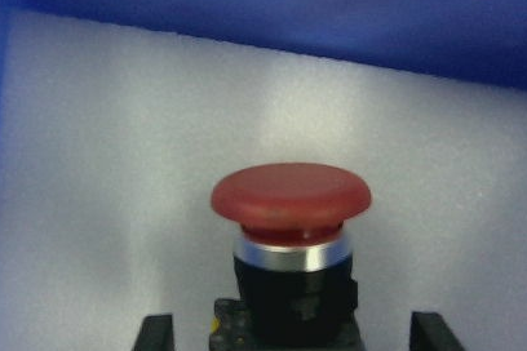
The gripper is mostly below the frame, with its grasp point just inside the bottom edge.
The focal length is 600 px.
For a straight-on approach to the red button, shift the end effector 0.2 cm to the left and 4.3 cm up.
The red button sits 13.7 cm from the camera.
